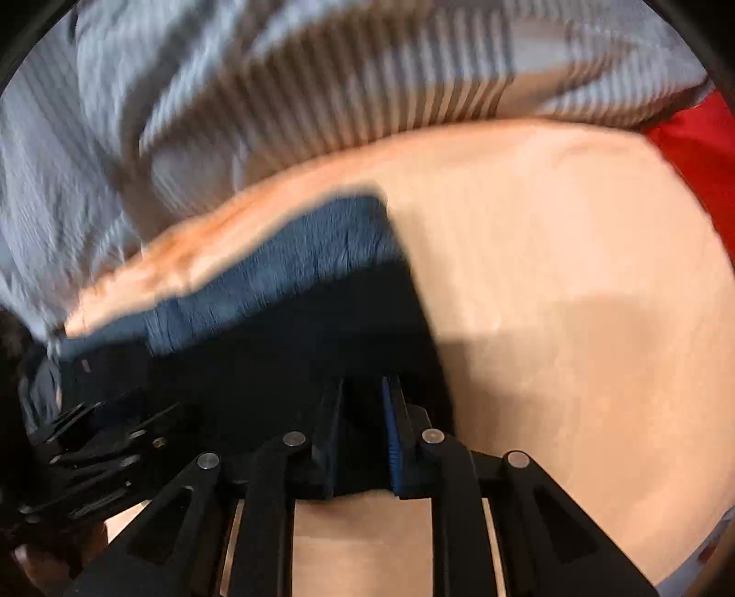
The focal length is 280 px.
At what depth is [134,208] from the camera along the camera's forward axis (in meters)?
0.232

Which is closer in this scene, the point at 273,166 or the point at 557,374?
the point at 557,374

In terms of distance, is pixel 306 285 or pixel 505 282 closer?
pixel 505 282

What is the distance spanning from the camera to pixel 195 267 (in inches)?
9.96

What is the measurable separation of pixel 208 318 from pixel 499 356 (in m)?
0.214

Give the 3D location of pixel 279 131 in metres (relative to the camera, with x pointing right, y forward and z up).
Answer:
(-0.069, 0.201, 0.154)

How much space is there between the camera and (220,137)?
19.1 centimetres

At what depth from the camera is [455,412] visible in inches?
5.35

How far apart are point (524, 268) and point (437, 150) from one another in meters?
0.120

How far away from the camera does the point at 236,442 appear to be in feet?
0.545

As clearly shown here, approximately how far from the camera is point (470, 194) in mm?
175

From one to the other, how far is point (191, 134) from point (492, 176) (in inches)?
9.92

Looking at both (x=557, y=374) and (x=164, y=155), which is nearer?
(x=557, y=374)

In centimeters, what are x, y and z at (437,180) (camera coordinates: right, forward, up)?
(5.7, 18.7, 9.6)

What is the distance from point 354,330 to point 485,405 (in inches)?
3.33

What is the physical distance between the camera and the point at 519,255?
15.1cm

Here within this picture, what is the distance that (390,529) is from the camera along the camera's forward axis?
4.79 inches

